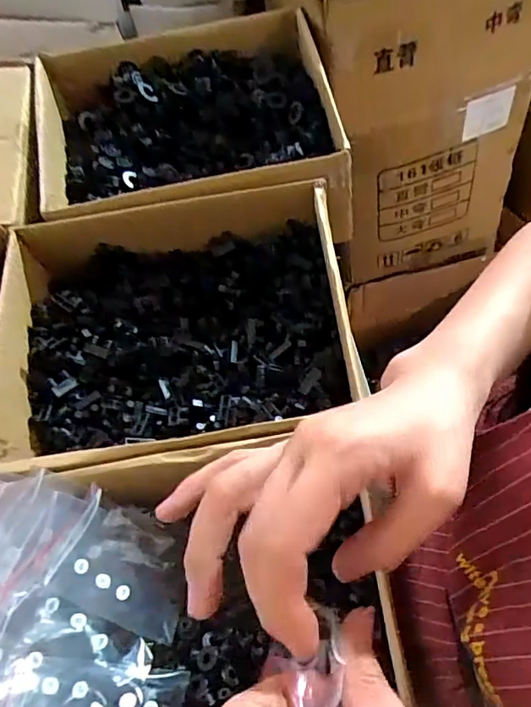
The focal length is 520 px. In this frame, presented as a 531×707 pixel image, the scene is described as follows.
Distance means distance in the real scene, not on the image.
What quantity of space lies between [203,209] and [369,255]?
46.7 centimetres

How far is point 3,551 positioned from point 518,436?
34.6cm

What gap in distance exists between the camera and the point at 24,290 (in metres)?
0.538

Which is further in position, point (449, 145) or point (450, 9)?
point (449, 145)

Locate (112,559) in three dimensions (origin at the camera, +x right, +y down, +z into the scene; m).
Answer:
(-0.114, 0.158, 0.397)

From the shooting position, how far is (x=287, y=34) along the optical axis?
0.664m

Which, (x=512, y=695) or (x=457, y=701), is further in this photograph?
(x=457, y=701)

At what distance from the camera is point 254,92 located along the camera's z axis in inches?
25.01

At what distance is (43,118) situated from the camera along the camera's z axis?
646 mm

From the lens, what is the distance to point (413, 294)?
1055 mm

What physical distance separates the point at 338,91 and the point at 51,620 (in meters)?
0.643

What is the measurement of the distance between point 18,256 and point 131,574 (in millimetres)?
321

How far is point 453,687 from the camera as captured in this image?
11.34 inches

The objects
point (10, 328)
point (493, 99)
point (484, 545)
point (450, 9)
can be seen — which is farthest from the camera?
point (493, 99)

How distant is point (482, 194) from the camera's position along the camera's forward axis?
867mm

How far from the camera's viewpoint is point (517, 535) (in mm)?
222

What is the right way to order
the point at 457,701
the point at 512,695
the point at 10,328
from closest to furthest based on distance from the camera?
the point at 512,695
the point at 457,701
the point at 10,328

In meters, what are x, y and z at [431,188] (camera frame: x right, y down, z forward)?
(0.269, -0.258, 0.826)

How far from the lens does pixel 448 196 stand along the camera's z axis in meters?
0.847

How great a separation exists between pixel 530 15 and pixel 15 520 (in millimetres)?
796

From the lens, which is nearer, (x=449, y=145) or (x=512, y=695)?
(x=512, y=695)

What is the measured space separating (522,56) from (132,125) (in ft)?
1.707

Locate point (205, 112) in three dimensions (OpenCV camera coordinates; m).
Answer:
(-0.062, -0.272, 0.646)
